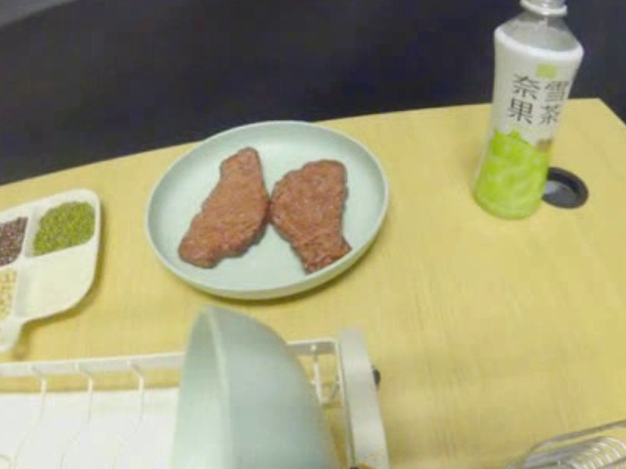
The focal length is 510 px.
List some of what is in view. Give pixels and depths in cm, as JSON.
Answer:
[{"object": "green-and-white bottle", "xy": [529, 105], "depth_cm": 30.9}, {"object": "wooden table", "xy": [584, 330], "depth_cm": 32.3}]

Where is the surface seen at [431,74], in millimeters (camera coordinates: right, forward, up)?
(149, 589, 231)

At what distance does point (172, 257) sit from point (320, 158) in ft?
0.568

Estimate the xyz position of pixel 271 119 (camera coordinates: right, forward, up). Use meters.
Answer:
(-0.049, 0.613, 0.165)

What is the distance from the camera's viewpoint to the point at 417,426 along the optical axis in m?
0.289

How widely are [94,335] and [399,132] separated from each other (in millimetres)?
368

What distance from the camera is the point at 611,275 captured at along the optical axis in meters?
0.353

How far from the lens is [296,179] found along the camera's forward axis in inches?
17.25

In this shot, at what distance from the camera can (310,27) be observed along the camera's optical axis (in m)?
0.523

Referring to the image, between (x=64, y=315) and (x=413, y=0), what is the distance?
517mm

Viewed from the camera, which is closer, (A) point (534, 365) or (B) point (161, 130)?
(A) point (534, 365)

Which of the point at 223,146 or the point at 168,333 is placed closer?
the point at 168,333

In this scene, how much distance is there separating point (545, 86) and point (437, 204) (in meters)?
0.164

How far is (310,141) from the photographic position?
47.5 centimetres

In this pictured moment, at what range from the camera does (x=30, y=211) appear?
466 mm

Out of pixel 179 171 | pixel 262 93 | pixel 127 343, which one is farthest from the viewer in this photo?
pixel 262 93

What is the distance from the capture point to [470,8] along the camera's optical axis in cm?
52.0

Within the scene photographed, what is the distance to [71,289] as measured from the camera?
1.259 ft
